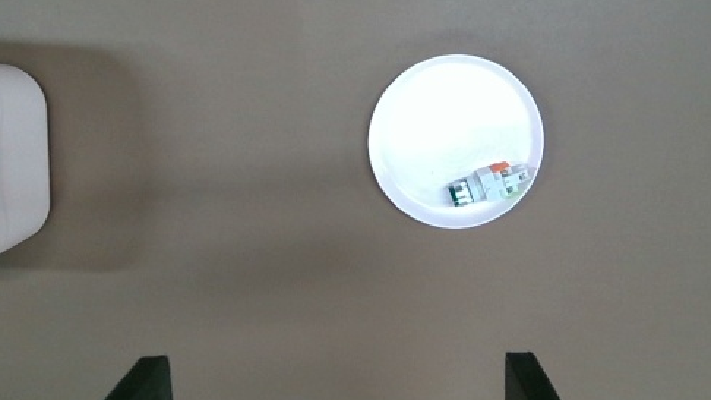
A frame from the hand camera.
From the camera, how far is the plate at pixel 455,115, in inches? 24.0 in
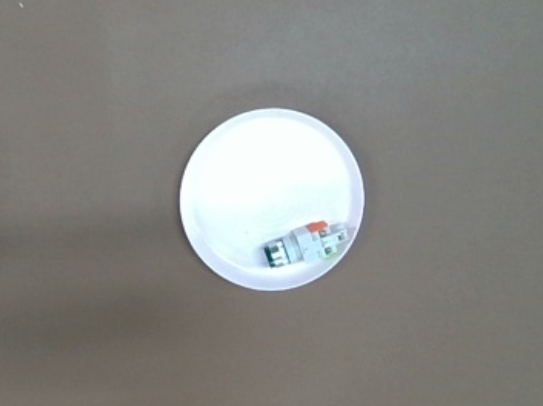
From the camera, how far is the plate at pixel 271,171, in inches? 24.0 in
